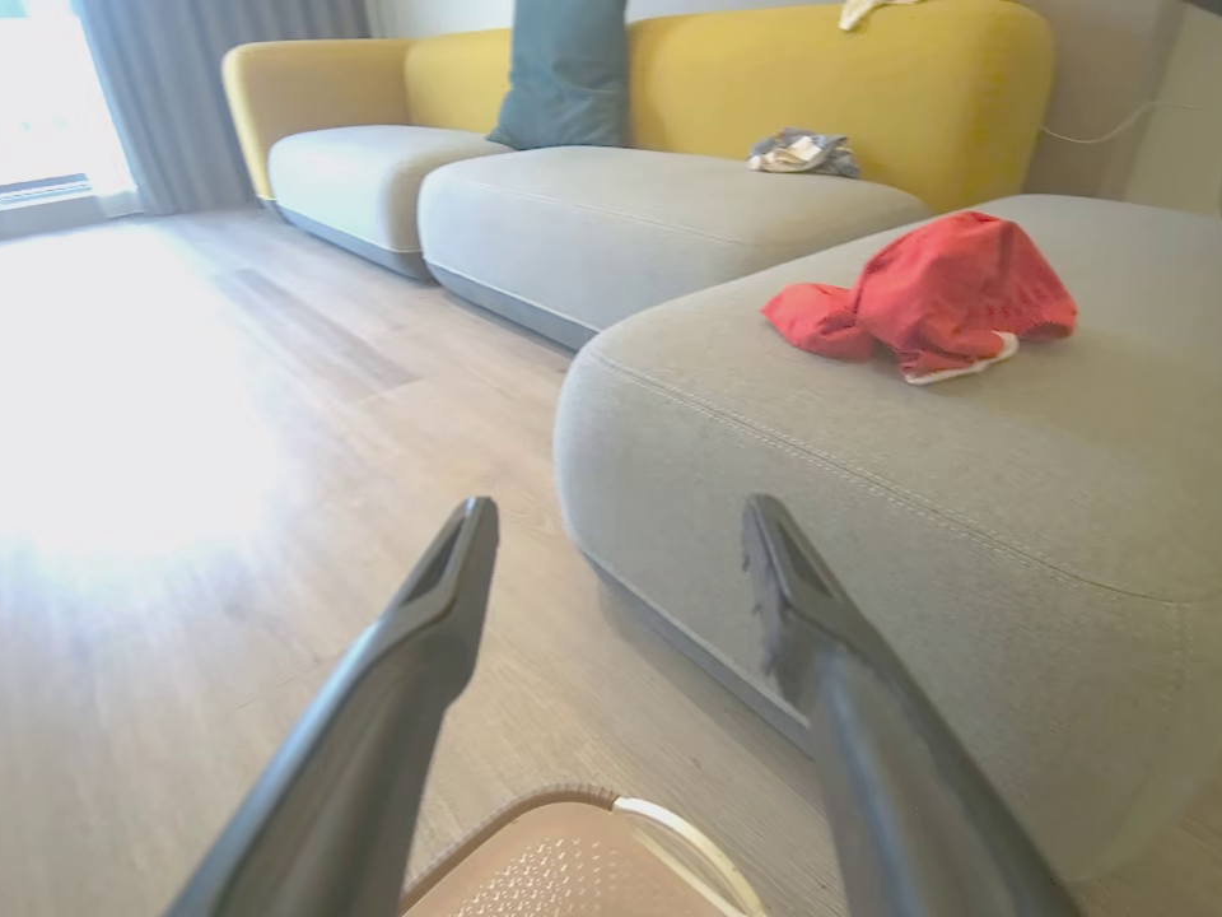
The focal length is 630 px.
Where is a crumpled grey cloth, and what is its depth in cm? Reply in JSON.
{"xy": [802, 150], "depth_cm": 118.1}
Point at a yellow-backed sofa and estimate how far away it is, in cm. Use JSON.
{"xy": [845, 78], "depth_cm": 123.7}
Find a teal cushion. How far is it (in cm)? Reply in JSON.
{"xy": [568, 69], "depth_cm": 161.9}
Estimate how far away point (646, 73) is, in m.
1.58
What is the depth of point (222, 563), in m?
0.83
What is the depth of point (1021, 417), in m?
0.42
